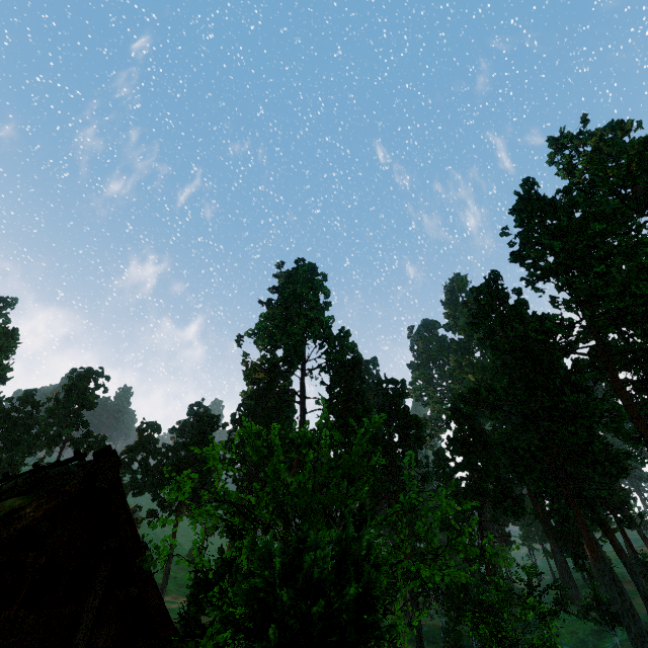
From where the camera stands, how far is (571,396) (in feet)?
89.5

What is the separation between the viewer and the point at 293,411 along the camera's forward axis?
59.0 meters

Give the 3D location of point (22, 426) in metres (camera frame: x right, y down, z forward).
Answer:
(-44.45, 15.17, 47.81)

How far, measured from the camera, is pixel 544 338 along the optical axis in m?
33.9

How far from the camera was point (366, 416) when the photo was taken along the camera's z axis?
132 ft

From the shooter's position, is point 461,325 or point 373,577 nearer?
point 373,577

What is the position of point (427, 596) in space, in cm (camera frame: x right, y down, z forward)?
(1203, 3163, 3756)

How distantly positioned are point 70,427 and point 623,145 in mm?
83434

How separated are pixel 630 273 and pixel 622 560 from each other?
2456cm

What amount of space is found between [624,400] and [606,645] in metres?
27.3

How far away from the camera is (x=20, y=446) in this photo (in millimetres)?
46156

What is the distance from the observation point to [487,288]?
42594 mm

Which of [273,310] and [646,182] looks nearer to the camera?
[646,182]

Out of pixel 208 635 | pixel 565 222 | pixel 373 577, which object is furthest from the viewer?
pixel 565 222

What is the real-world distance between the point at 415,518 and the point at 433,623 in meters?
22.2

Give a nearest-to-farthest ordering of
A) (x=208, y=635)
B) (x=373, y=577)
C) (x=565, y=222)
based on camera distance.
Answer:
1. (x=373, y=577)
2. (x=208, y=635)
3. (x=565, y=222)

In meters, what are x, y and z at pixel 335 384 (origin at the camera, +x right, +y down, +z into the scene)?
(1.54, 7.99, 42.97)

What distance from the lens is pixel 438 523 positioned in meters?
8.74

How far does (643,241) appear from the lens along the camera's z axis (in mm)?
27891

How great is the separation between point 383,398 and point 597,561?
1015 inches

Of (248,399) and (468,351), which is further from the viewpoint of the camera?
(468,351)

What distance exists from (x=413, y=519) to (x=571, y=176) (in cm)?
6272

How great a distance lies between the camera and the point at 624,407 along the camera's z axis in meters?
27.0
